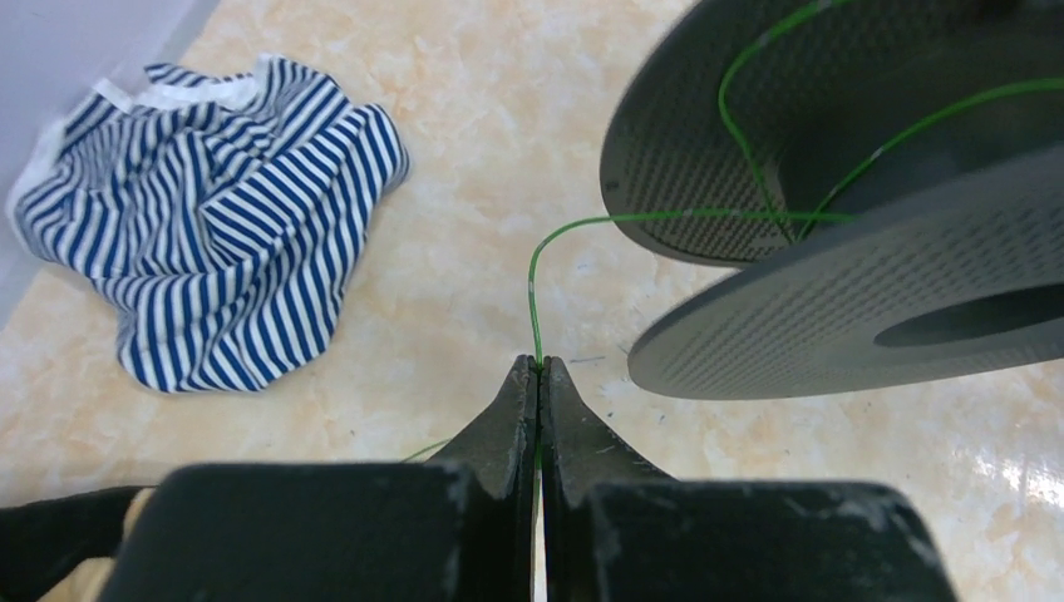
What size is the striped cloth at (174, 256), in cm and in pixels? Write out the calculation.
True size ≈ 22.7 cm
Endpoints: (124, 365), (267, 57)
Size in the image = √((267 − 124)² + (365 − 57)²) = 340 px
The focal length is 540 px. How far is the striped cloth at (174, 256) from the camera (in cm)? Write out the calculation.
Distance = focal length × true size / size in the image = 540 × 22.7 / 340 = 36.1 cm
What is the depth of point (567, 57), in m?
0.43
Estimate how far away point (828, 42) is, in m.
0.13
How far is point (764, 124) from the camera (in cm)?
15.1
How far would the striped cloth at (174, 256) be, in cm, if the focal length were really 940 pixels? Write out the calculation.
Distance = focal length × true size / size in the image = 940 × 22.7 / 340 = 62.8 cm
